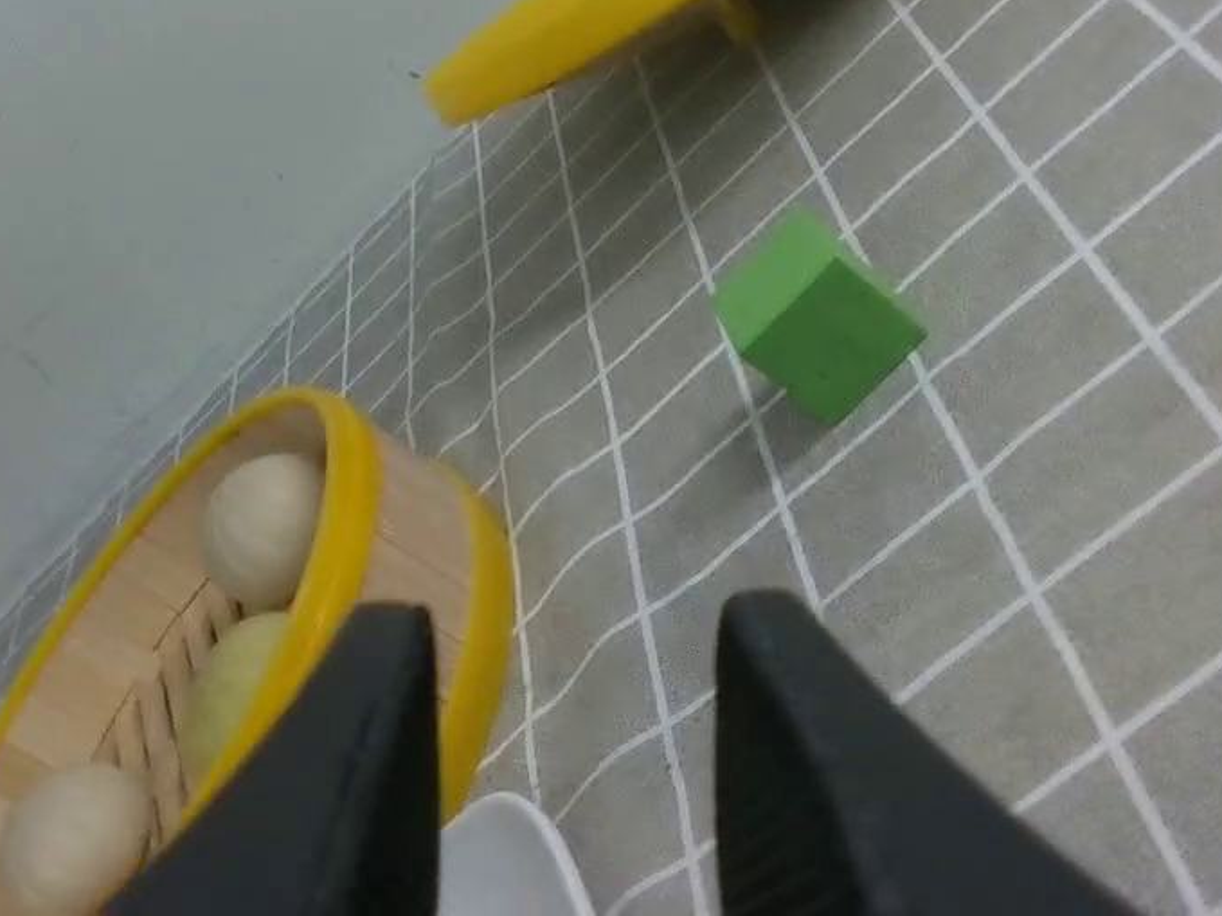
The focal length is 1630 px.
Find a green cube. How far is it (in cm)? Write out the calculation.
Position in the image: (825, 333)
Edges: (749, 256), (877, 384)
Size in the image = sqrt((877 - 749)^2 + (384 - 256)^2) = 181 px
Real size: about 4.6 cm
Depth = focal length * real size / size in the image = 1630 * 4.6 / 181 = 41.4 cm
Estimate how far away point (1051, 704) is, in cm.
30.3
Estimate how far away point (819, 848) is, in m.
0.085
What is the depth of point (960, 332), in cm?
39.1
